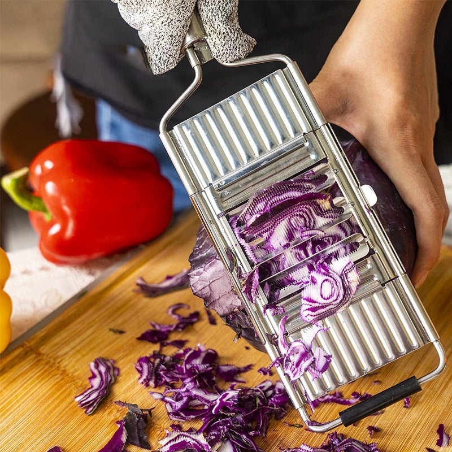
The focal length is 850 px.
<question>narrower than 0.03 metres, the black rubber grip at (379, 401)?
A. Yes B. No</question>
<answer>A. Yes</answer>
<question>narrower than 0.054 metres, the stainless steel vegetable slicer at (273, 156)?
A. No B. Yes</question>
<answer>A. No</answer>
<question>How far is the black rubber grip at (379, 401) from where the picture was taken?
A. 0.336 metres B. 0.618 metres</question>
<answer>B. 0.618 metres</answer>
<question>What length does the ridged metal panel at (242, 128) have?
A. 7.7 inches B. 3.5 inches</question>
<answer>B. 3.5 inches</answer>
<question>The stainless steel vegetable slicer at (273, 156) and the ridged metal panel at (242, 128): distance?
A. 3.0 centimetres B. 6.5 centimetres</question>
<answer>A. 3.0 centimetres</answer>
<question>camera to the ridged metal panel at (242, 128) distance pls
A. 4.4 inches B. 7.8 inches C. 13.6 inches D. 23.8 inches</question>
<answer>D. 23.8 inches</answer>
